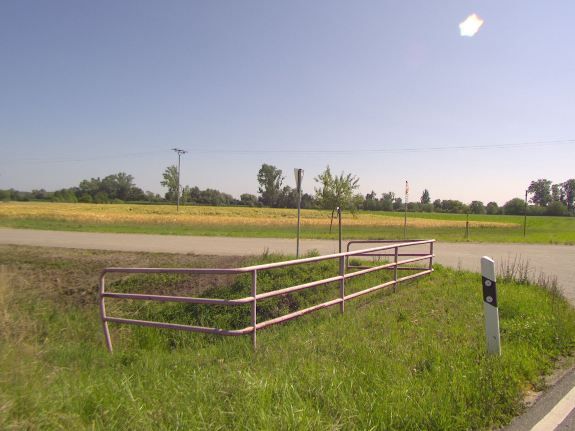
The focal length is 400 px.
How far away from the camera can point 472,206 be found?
28.1 meters

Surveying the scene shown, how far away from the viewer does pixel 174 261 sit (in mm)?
13395

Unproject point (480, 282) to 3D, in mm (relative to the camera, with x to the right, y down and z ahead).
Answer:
(4132, 1374, 8406)

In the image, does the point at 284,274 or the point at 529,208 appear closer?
the point at 284,274

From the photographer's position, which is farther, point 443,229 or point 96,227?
point 443,229

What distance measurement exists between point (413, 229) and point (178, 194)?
42.8 metres

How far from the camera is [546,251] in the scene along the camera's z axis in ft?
49.4

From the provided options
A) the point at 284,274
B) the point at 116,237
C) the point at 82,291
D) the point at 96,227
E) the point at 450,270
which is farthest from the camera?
the point at 96,227

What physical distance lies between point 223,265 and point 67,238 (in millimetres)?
9826

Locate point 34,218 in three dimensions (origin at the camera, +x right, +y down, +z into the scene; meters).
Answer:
(-19.15, 0.23, 30.33)

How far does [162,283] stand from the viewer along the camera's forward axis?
12090 millimetres

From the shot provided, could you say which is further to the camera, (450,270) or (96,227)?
(96,227)

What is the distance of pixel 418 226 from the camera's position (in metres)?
41.2

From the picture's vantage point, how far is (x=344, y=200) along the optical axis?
82.1ft

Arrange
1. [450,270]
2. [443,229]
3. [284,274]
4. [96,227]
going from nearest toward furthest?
[450,270], [284,274], [96,227], [443,229]

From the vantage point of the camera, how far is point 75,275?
1319 cm

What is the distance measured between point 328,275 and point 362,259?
1836 millimetres

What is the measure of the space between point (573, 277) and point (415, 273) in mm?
4017

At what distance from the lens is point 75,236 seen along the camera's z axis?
1960cm

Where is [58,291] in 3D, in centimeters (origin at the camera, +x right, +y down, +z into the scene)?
(-715, 230, 1250)

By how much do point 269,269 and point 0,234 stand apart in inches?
641

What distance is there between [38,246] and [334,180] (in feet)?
54.7

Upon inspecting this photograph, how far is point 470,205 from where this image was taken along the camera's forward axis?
27949mm
